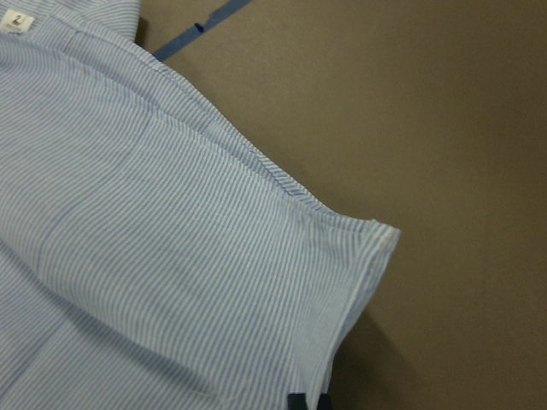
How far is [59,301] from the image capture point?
7.56 inches

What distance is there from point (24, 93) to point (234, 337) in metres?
0.193

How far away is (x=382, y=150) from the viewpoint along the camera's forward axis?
22.9 centimetres

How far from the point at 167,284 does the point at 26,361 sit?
0.243 feet

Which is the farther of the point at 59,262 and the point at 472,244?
the point at 472,244

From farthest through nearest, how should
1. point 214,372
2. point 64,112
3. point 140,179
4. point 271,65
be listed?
point 271,65 → point 64,112 → point 140,179 → point 214,372

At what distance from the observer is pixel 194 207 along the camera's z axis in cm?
19.9

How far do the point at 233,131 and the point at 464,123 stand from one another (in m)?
0.133

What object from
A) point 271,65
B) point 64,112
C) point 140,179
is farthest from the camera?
point 271,65

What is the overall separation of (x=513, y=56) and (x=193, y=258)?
0.219 meters

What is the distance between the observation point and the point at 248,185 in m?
0.207

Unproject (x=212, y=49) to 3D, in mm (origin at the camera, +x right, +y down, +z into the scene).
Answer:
(-41, -101, 258)

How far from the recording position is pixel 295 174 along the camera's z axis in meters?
0.230

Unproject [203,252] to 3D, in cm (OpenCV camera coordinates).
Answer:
(-3.4, 2.3, 18.8)

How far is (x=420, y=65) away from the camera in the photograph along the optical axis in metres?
0.240

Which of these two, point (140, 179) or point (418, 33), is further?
point (418, 33)

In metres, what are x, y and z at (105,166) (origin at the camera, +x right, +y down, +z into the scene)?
(-0.089, -0.019, 0.209)

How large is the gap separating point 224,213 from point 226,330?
0.189ft

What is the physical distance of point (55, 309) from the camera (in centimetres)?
19.1

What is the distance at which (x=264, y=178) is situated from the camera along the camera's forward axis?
0.209m

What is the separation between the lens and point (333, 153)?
0.760ft

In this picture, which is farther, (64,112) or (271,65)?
(271,65)

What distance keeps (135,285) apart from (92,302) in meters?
0.021
